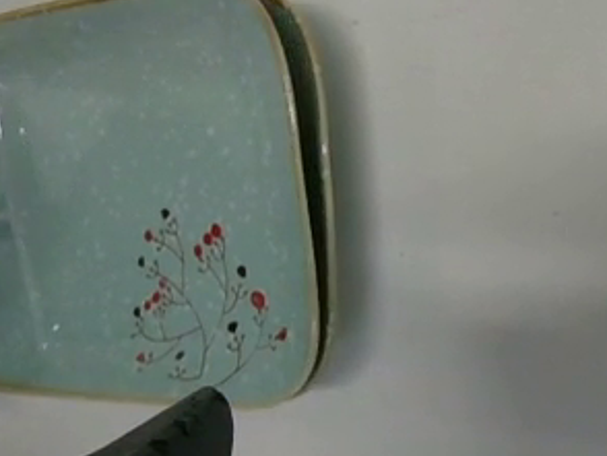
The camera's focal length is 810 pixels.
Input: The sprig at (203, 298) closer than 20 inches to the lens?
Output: yes
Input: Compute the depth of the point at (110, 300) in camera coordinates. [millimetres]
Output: 313 millimetres
